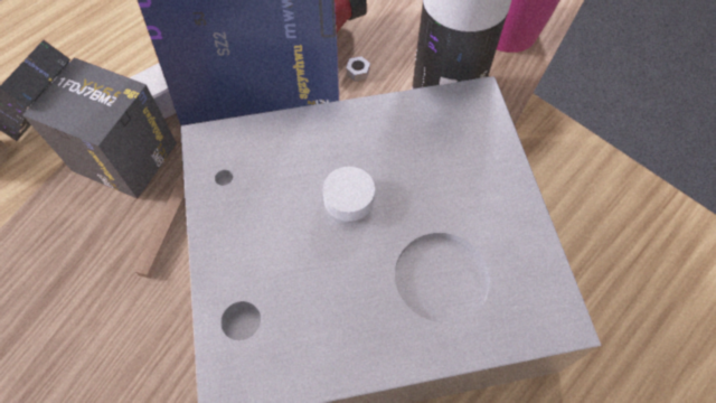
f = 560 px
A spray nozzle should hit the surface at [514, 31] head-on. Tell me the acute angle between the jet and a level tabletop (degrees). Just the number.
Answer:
8
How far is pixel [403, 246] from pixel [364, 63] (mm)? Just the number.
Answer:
188
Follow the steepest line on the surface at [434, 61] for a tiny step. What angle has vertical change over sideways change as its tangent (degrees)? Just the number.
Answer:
90
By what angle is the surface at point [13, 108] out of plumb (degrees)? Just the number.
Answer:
0
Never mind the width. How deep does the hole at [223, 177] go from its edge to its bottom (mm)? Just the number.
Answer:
7
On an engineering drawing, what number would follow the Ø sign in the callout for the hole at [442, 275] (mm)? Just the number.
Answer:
49
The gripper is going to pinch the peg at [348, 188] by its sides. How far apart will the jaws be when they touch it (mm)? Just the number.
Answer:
28
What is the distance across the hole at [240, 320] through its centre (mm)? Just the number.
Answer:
20
